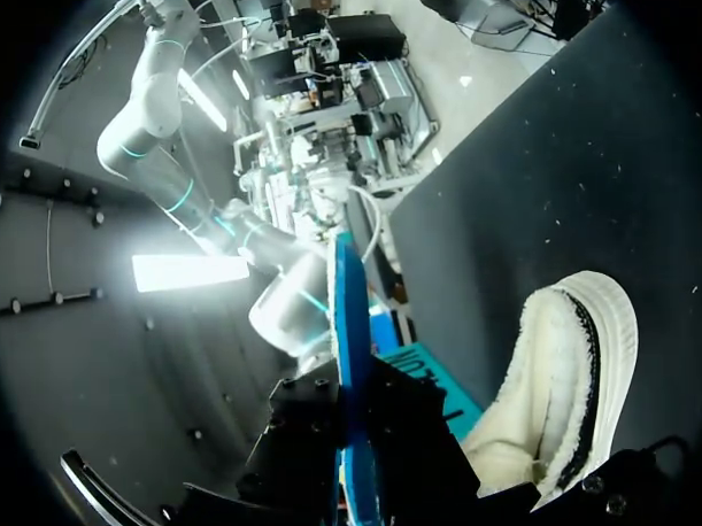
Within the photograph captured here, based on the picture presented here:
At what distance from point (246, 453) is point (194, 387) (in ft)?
4.93

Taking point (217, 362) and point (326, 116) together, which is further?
point (217, 362)

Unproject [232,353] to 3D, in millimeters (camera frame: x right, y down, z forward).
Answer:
(-1987, 1488, 3518)

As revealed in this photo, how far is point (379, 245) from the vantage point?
126.0cm

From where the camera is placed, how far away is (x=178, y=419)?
189.9 centimetres

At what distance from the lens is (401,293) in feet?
4.41

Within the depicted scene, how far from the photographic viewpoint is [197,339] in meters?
2.78

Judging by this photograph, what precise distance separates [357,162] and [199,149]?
9.687ft

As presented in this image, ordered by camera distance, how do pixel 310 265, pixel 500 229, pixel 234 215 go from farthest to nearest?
1. pixel 234 215
2. pixel 310 265
3. pixel 500 229

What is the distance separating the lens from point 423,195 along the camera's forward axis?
36.4 centimetres

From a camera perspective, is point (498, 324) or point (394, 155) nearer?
point (498, 324)

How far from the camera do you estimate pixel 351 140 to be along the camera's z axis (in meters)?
3.53

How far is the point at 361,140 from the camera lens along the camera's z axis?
280.5 cm

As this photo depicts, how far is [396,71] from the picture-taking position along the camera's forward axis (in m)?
1.41

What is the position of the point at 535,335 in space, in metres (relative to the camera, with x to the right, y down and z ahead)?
(0.105, 0.041, 0.104)

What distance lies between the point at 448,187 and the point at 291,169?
1.65 metres

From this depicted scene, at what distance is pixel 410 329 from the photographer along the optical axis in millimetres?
1437

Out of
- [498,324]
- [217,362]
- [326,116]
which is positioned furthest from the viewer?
[217,362]

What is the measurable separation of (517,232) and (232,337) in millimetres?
4283

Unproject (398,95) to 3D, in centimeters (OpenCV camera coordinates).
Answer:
(33.1, -120.8, 142.5)

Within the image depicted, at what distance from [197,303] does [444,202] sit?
11.862 feet

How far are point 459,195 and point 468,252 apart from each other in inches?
2.69

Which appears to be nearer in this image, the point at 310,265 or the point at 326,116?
the point at 310,265
